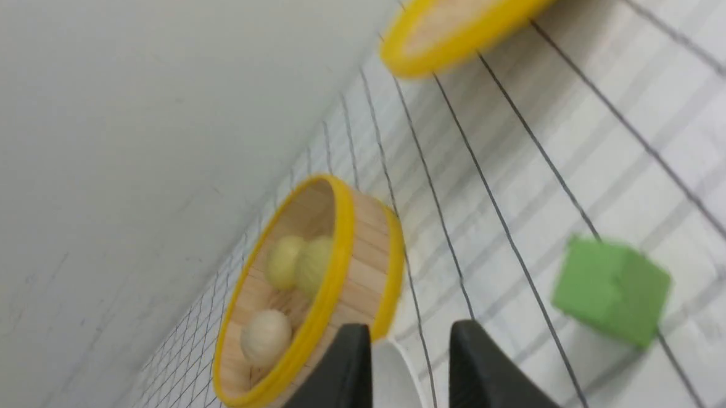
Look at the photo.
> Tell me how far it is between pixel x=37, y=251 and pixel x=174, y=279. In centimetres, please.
Roughly 21.0 cm in a straight line.
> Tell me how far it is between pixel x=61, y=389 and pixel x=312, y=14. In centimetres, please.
Roughly 84.2 cm in a straight line.
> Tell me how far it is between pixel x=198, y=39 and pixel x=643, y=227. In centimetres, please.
Roughly 65.8 cm in a straight line.
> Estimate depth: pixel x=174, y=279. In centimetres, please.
Roughly 98.2 cm.
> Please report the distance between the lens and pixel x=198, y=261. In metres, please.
The depth is 0.967 m.
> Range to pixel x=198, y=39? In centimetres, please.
About 77.3 cm.
